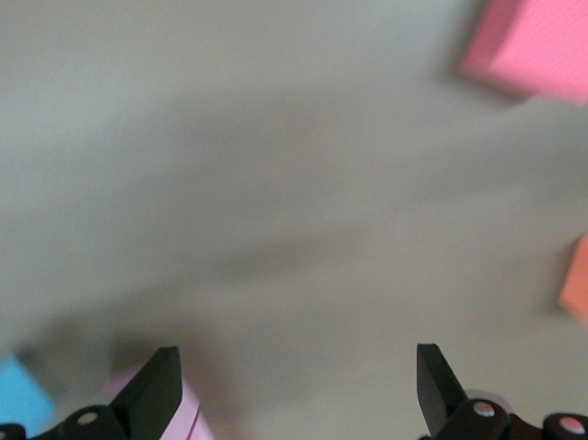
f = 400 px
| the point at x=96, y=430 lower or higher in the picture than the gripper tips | Lower. |
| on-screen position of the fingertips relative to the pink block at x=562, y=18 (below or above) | Below. |
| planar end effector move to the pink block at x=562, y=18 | Right 5.5 in, up 6.1 in. |
